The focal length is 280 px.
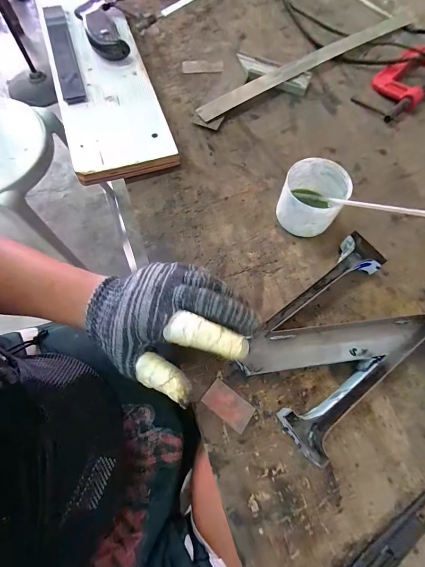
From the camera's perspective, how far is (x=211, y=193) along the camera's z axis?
1.128 ft

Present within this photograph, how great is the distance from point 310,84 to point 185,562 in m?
0.634

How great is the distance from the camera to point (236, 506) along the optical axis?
232 millimetres

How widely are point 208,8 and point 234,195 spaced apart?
382 millimetres

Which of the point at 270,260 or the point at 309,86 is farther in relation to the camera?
the point at 309,86

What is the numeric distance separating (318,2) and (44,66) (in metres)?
1.645

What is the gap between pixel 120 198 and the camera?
130.9 centimetres

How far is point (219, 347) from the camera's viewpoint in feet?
0.732

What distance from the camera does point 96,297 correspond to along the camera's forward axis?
26.8 cm

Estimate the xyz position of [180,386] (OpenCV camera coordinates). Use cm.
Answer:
(-2.5, 8.1, 22.3)

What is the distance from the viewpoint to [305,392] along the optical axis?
0.266 meters

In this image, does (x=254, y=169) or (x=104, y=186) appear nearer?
(x=254, y=169)

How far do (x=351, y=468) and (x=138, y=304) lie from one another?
230 mm

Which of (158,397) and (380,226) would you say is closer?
(380,226)

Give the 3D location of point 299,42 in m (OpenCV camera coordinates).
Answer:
(0.142, -0.392, 0.462)

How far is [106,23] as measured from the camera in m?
0.387

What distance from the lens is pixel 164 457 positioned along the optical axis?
15.43 inches

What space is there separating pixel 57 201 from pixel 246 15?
110.4 cm

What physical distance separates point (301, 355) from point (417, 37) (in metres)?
0.570

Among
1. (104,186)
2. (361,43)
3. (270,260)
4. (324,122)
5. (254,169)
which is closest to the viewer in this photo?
(270,260)

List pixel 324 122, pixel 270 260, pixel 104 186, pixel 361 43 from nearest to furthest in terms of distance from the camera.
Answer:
pixel 270 260 < pixel 324 122 < pixel 361 43 < pixel 104 186

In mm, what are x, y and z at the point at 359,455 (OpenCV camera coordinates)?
(129, 151, 248)

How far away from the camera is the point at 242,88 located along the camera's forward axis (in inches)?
15.61
